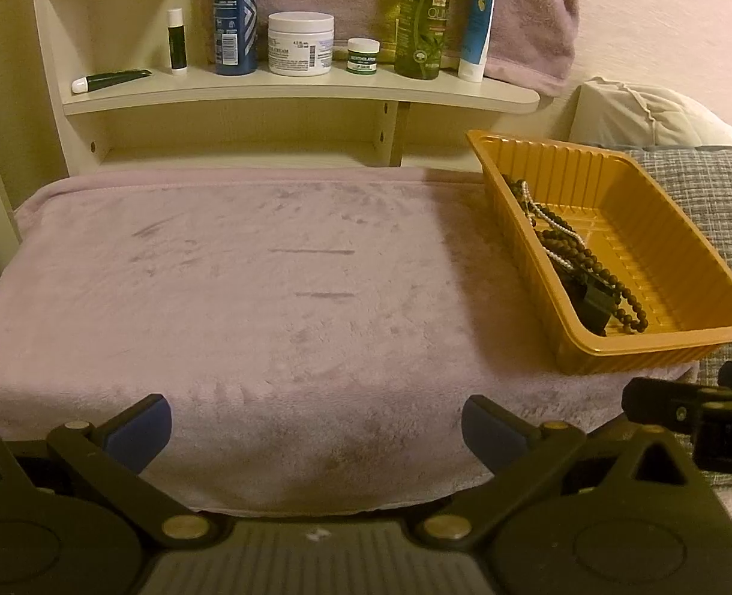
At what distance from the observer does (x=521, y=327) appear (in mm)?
314

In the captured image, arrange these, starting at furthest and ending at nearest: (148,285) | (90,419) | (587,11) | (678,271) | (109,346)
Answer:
(587,11), (678,271), (148,285), (109,346), (90,419)

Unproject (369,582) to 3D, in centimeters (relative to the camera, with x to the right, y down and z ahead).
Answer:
(0.1, 3.7, 4.9)

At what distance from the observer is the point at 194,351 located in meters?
0.262

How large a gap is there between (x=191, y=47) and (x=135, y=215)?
0.192 m

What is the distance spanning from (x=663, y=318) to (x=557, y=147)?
20.0cm

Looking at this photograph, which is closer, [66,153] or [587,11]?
[66,153]

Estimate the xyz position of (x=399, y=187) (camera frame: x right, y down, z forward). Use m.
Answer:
(0.034, -0.108, 0.426)

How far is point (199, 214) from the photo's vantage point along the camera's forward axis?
36.2cm

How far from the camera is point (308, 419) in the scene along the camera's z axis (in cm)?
25.4

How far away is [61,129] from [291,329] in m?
0.308

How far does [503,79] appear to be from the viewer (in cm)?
45.0

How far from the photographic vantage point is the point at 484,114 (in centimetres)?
50.1

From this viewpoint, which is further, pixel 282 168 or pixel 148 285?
pixel 282 168

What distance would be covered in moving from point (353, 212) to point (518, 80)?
0.266 m

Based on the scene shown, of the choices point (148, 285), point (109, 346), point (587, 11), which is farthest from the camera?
point (587, 11)

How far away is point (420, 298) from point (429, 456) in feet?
0.372

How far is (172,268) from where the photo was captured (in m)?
0.311

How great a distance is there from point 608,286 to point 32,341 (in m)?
0.404

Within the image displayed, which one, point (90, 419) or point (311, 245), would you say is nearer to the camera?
point (90, 419)

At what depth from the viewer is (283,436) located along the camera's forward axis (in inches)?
10.02

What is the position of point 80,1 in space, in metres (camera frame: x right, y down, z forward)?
(-0.278, -0.302, 0.302)

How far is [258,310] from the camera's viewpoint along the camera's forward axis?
295 millimetres
